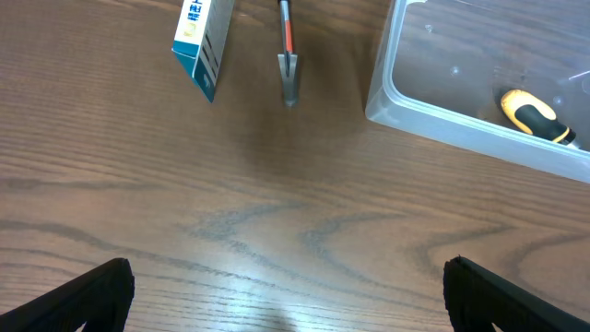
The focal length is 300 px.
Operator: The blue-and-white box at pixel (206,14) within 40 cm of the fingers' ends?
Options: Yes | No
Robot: Yes
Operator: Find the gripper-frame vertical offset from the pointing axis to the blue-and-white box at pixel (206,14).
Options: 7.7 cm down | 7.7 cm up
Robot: 7.7 cm up
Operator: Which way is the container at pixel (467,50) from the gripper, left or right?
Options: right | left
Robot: right
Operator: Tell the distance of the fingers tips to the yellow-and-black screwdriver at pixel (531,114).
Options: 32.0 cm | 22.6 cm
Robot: 32.0 cm
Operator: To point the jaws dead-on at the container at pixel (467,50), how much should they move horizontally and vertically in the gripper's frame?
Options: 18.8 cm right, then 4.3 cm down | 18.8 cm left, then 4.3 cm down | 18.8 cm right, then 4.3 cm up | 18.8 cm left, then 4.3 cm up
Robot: 18.8 cm right, then 4.3 cm up
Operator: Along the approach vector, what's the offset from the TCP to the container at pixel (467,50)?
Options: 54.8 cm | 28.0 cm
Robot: 28.0 cm
